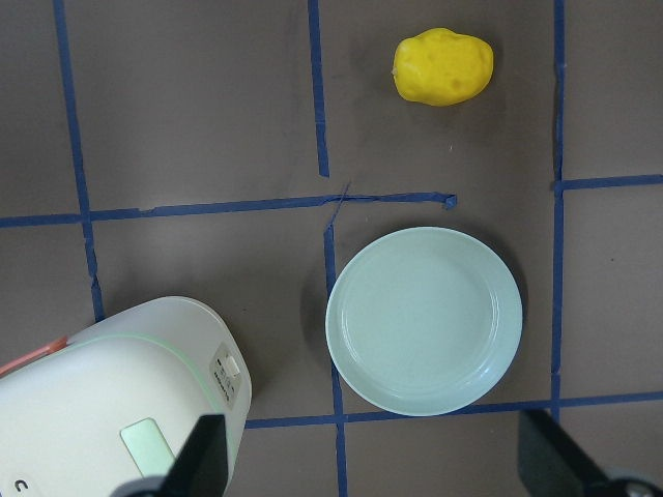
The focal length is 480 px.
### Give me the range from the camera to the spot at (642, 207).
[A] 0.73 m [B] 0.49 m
[B]

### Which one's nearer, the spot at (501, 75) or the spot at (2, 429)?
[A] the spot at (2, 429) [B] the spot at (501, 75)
[A]

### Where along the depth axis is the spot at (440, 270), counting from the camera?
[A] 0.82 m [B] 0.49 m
[B]

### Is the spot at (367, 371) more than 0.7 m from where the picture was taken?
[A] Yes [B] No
[B]

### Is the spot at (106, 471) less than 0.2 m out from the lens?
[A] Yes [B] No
[B]

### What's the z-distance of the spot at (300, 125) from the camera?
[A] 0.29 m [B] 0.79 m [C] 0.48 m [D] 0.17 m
[C]

